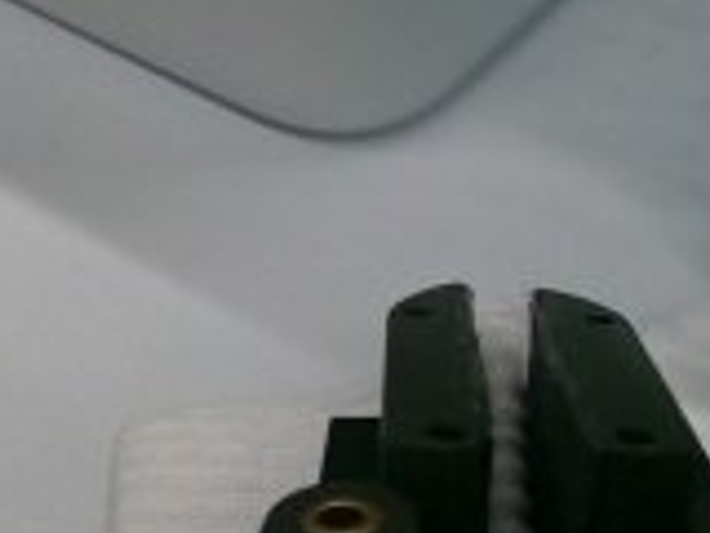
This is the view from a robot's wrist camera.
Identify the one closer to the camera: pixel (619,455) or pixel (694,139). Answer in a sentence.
The nearer one is pixel (619,455).
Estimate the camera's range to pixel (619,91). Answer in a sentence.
The depth is 21.1 cm.
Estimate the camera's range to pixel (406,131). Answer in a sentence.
It's roughly 20.9 cm from the lens.
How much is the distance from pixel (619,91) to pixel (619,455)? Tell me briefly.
Straight line: 15.1 cm.
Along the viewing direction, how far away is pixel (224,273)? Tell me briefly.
Roughly 18.8 cm.
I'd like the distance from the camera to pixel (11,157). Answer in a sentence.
That's 21.7 cm.
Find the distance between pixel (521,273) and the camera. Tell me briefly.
Roughly 18.0 cm.
